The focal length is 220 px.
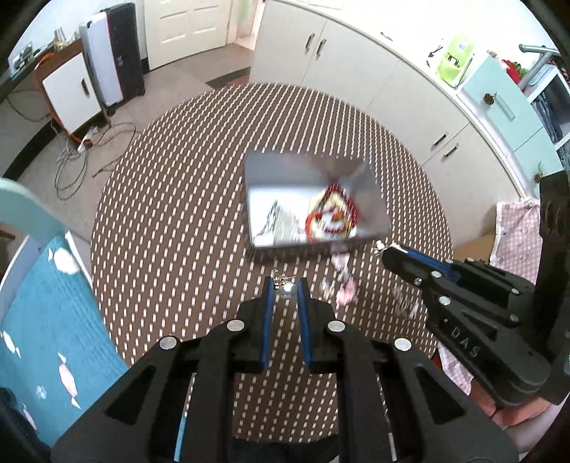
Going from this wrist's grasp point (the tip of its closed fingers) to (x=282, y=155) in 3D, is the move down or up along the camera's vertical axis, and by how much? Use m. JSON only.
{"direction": "up", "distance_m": 0.111}

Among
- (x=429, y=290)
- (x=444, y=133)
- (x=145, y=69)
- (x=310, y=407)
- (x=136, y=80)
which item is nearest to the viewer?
(x=429, y=290)

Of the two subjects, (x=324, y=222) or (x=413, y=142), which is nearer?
(x=324, y=222)

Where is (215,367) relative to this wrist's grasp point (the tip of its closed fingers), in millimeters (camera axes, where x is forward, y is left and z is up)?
(-75, 21, -7)

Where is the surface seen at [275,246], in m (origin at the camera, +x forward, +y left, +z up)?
(0.187, 0.008, -0.014)

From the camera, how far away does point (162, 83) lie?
1195 mm

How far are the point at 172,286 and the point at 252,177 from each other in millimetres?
148

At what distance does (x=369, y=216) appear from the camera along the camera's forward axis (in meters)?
0.245

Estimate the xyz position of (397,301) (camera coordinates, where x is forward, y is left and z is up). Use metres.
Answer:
(0.256, -0.151, -0.094)

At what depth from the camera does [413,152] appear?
2.814 feet

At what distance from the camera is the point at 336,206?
0.275 meters

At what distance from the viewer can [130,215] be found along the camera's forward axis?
212mm

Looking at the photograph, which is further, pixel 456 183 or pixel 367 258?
pixel 456 183

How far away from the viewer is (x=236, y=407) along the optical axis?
0.550ft

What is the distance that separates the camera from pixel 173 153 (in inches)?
9.99

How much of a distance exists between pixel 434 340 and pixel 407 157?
0.339 metres

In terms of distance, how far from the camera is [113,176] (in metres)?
0.222

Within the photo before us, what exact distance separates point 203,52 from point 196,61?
0.212m

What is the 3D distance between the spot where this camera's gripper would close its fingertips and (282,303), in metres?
0.101

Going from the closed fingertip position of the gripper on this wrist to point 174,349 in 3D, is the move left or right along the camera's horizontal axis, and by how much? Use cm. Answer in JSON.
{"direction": "left", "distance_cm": 3.8}

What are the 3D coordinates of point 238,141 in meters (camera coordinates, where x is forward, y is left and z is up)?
(0.284, 0.065, 0.125)

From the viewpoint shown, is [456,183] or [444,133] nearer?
[444,133]

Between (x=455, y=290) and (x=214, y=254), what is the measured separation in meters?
0.215

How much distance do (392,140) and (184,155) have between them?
0.382 m

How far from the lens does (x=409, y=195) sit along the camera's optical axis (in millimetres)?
333

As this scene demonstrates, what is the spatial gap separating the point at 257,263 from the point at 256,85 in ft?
1.069

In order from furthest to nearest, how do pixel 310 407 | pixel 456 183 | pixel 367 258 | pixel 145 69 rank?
pixel 145 69
pixel 456 183
pixel 367 258
pixel 310 407
